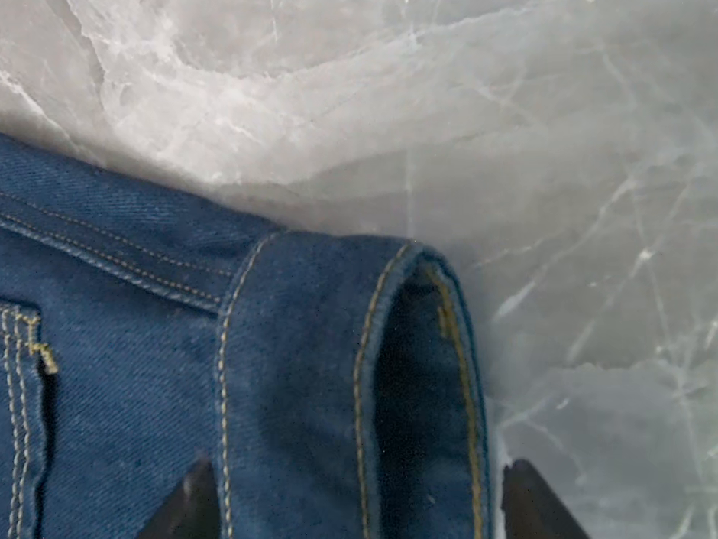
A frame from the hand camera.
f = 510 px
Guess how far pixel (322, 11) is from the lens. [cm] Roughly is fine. 13 cm from the camera.
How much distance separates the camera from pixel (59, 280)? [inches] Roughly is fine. 6 in or so.
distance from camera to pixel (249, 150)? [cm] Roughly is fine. Close to 14 cm.
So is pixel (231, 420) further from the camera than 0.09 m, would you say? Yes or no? yes
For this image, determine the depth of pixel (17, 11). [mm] That's 181 mm.
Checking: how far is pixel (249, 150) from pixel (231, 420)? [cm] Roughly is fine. Roughly 7 cm in a straight line.
